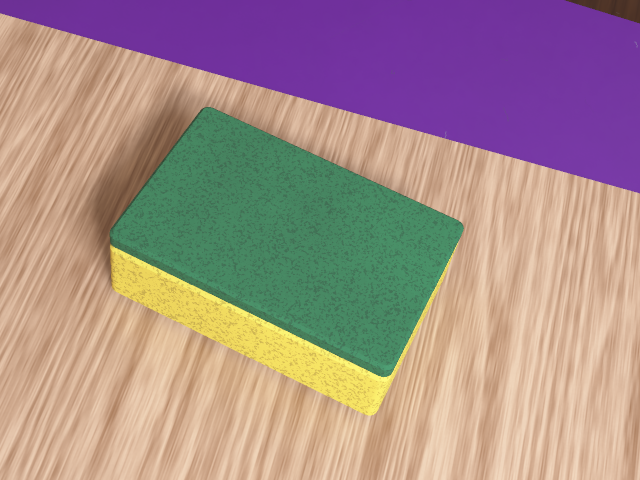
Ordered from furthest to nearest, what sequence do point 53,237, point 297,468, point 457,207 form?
point 457,207 > point 53,237 > point 297,468

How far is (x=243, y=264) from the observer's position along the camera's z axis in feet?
1.063

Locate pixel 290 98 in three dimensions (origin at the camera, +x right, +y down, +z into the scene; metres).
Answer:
(-0.011, -0.051, 0.405)

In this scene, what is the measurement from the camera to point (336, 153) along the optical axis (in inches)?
15.48

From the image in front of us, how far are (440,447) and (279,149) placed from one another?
103mm

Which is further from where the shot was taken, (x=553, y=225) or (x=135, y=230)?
(x=553, y=225)

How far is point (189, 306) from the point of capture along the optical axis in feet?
1.094

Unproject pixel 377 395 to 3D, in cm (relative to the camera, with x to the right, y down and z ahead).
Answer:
(1.7, 4.5, 32.4)

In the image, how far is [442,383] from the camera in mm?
346

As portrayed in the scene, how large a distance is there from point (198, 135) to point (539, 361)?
0.422 ft

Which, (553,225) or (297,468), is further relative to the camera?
(553,225)

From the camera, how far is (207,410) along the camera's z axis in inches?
13.02

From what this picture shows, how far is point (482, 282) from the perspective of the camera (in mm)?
370

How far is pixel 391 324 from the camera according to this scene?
319 mm

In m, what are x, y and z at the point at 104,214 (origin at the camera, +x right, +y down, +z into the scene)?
(-0.070, -0.008, 0.366)

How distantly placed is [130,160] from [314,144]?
6.4cm

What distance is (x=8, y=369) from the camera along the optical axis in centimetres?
33.0

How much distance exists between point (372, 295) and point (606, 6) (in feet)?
4.123

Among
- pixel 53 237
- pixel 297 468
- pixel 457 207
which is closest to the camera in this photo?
pixel 297 468

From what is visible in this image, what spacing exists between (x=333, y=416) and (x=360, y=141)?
108 millimetres

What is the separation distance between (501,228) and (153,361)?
0.128m

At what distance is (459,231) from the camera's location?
1.120 feet
